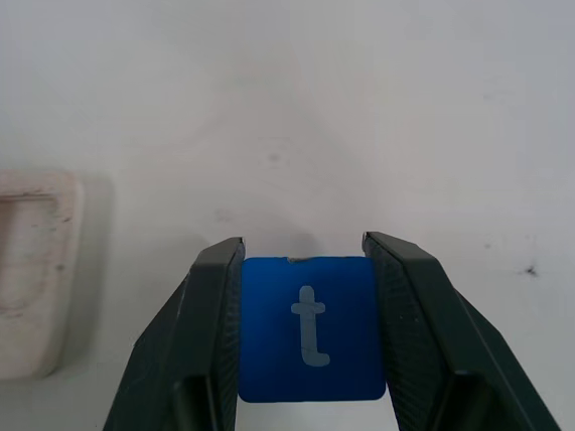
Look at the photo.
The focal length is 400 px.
The real-world distance between the spot at (164, 239) and the spot at (431, 300) is approximately 9 centimetres.
Between the spot at (431, 300) and the spot at (387, 247), the lens is nearest to the spot at (431, 300).
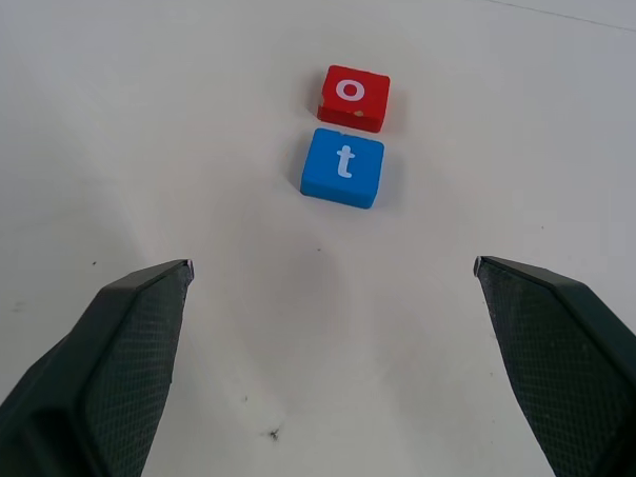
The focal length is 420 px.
The real-world distance between the spot at (356, 299) and the spot at (321, 159) is approximately 6 centimetres.
Between the spot at (135, 219) and the spot at (569, 434), the lens is nearest to the spot at (569, 434).
